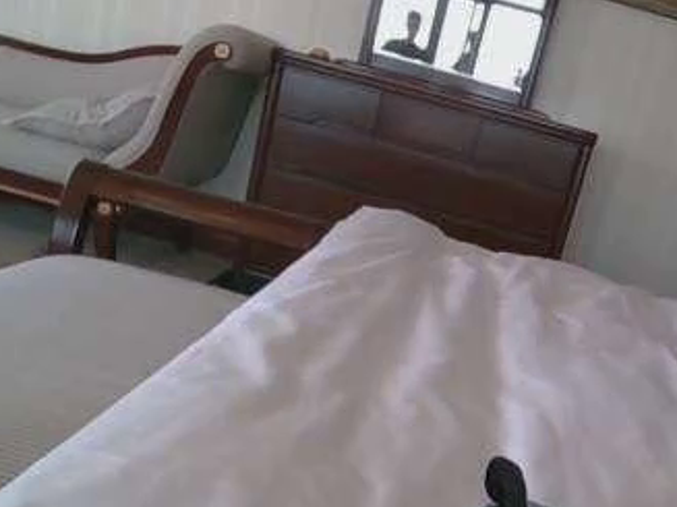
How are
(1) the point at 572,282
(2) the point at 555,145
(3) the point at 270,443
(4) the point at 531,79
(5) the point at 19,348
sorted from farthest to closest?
1. (4) the point at 531,79
2. (2) the point at 555,145
3. (1) the point at 572,282
4. (5) the point at 19,348
5. (3) the point at 270,443

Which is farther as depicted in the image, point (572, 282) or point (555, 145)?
point (555, 145)

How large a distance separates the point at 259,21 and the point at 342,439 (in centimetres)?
306.2

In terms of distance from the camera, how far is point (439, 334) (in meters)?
0.84

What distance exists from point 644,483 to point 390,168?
240.9 centimetres

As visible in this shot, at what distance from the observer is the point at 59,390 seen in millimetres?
960

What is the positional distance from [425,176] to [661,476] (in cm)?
237.5

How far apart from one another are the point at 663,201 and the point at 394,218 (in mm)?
2235

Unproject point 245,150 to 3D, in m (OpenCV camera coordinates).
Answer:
(-0.358, -0.405, 3.420)

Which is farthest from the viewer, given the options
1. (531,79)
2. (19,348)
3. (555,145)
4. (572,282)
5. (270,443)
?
(531,79)

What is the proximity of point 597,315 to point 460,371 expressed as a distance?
42.2 cm

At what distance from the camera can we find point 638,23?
3.17 metres

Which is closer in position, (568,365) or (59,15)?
(568,365)

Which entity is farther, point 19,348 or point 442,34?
point 442,34

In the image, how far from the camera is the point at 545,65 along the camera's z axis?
3.25 metres

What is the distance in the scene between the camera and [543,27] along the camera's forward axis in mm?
3185

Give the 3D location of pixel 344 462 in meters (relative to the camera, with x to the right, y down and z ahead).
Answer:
(0.004, 0.128, 0.498)

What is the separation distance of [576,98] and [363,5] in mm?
911

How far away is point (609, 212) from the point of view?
329.8 cm

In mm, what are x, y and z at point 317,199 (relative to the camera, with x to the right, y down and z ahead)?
(-65, -186, 2988)

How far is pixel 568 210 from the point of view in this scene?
9.394ft

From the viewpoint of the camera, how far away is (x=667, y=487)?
56.9cm

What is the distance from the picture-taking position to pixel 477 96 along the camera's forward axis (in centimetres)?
324.5
